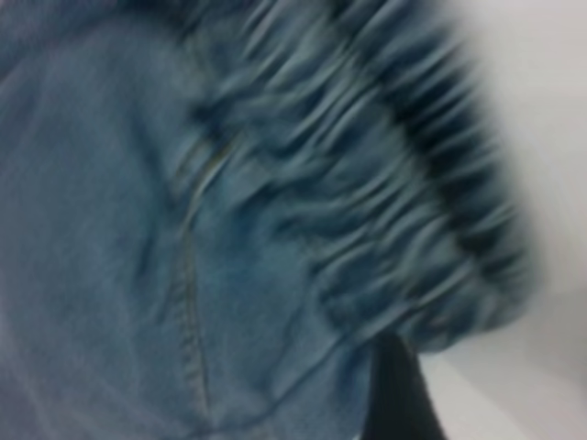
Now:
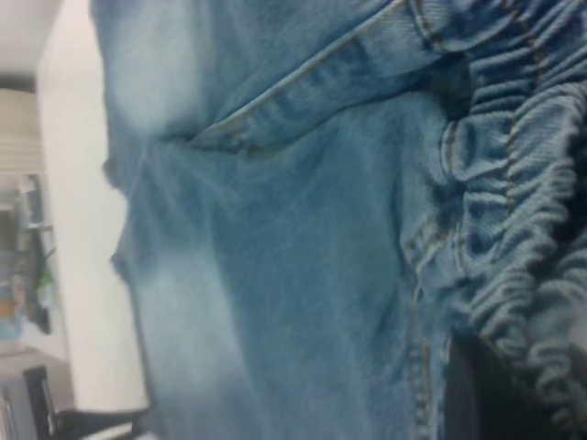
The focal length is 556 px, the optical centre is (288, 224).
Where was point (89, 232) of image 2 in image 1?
out of view
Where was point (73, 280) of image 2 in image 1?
out of view
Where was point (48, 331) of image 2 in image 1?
out of view
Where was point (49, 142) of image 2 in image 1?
out of view
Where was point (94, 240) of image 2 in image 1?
out of view
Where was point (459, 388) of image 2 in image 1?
on the gripper
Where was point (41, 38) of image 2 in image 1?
out of view
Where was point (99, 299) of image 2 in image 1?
out of view
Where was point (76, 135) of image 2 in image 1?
out of view
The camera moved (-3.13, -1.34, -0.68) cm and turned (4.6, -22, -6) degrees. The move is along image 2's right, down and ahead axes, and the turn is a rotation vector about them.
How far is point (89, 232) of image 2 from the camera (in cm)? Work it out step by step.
Match in image 1: out of view, so can't triangulate
Depth by eye ≈ 68.9 cm
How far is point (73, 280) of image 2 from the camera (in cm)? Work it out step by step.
Match in image 1: out of view, so can't triangulate
Depth by eye ≈ 80.2 cm
